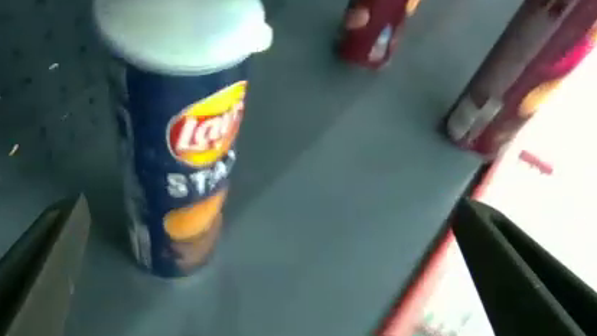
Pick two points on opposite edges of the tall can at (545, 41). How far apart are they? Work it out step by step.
Actual size ≈ 6.2 cm
Edges: (515, 15), (574, 68)
Apparent size = √((574 − 515)² + (68 − 15)²) = 79 px
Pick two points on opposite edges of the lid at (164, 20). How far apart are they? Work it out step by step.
Actual size ≈ 7.1 cm
Edges: (97, 20), (264, 20)
Apparent size = 264 − 97 = 167 px
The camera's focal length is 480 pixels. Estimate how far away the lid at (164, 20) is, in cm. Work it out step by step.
Distance from the camera = focal length × actual size / apparent size = 480 × 7.1 / 167 = 20.4 cm
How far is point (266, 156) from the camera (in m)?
0.44
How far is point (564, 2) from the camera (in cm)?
34.6
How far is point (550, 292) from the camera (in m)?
0.09
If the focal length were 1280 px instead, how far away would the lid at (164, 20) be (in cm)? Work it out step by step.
Distance from the camera = focal length × actual size / apparent size = 1280 × 7.1 / 167 = 54.4 cm
